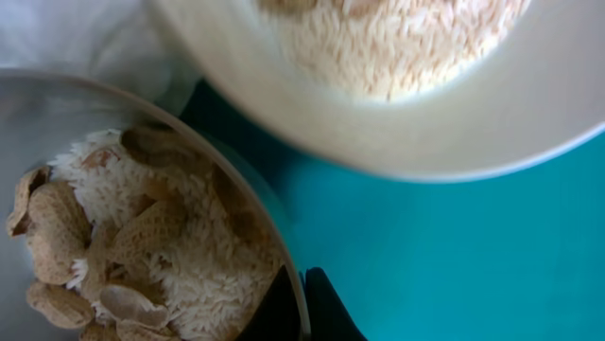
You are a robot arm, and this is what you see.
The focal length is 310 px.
### Of the spot at (x=376, y=16) and the spot at (x=423, y=283), which lies nearer to the camera?
The spot at (x=376, y=16).

### depth from camera for the spot at (x=247, y=29)
Answer in cm. Round it.
9 centimeters.

### Camera-to-spot at (x=44, y=233) range? Answer in cm. Round it.
10 centimeters.

### So how far is the spot at (x=380, y=97) from the spot at (x=38, y=88)? Answer in cm. Round it.
10 centimeters.

### What is the depth value of the spot at (x=380, y=97)? Answer in cm. Round it.
9 centimeters.

### Could you estimate how far the spot at (x=38, y=88) is from the camera? Answer in cm. Round it.
9 centimeters.

### Can you tell if the spot at (x=516, y=203) is more than 20 centimeters away from the camera?
No.

